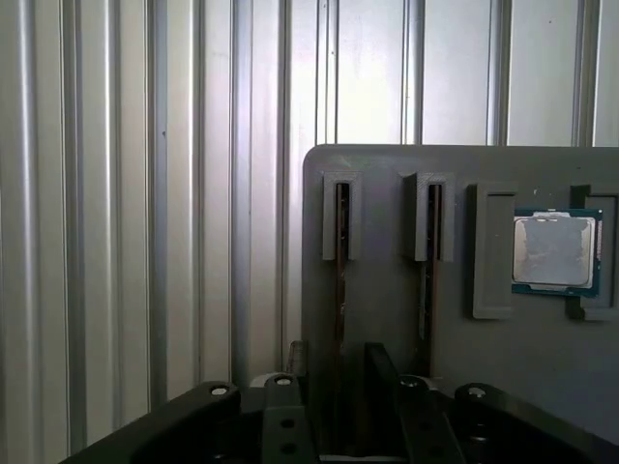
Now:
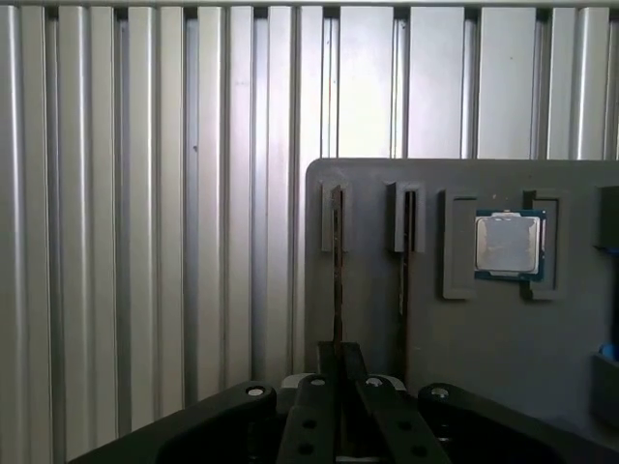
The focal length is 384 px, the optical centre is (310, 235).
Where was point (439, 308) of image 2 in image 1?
[467, 330]
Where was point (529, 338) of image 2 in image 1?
[580, 369]
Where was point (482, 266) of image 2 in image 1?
[520, 277]
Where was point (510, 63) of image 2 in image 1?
[549, 29]
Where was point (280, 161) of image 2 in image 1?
[267, 148]
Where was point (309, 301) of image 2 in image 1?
[304, 322]
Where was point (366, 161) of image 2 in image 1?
[374, 148]
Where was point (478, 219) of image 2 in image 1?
[516, 220]
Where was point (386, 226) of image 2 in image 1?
[399, 228]
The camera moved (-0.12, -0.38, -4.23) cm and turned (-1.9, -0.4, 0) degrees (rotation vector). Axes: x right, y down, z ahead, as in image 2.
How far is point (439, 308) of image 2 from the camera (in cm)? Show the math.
Same point in image 1: (467, 330)
Lens distortion: small
Without the rotation = (467, 330) rotated by (1.9, 0.4, 0) degrees = (469, 317)
Disparity in x = 469 − 439 = 30 px
Pixels from centre = 469 − 310 = 159 px
Depth = (focal length × move right − pixels from centre × move ahead) ÷ disparity = (384 × (-0.12) − 159 × (-4.23)) ÷ 30 = (-46.08 − (-672.57)) ÷ 30 = 626.49 ÷ 30 = 20.9 cm
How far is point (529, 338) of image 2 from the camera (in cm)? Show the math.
Same point in image 1: (580, 369)
Lens distortion: small
Without the rotation = (580, 369) rotated by (1.9, 0.4, 0) degrees = (581, 355)
Disparity in x = 581 − 529 = 52 px
Pixels from centre = 581 − 310 = 271 px
Depth = (focal length × move right − pixels from centre × move ahead) ÷ disparity = (384 × (-0.12) − 271 × (-4.23)) ÷ 52 = (-46.08 − (-1146.33)) ÷ 52 = 1100.25 ÷ 52 = 21.2 cm
